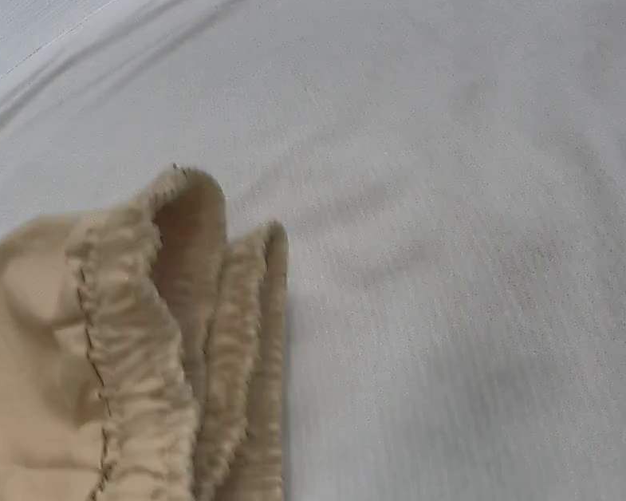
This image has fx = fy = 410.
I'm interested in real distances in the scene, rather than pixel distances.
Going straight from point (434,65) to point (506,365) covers 168 mm.
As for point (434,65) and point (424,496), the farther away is point (434,65).
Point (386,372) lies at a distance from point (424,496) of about 37 mm.
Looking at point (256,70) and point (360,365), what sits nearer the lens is point (360,365).
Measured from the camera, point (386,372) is 123 mm away.
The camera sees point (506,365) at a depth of 115 mm.
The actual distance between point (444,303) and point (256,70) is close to 220 mm.
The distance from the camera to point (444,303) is 132 mm.
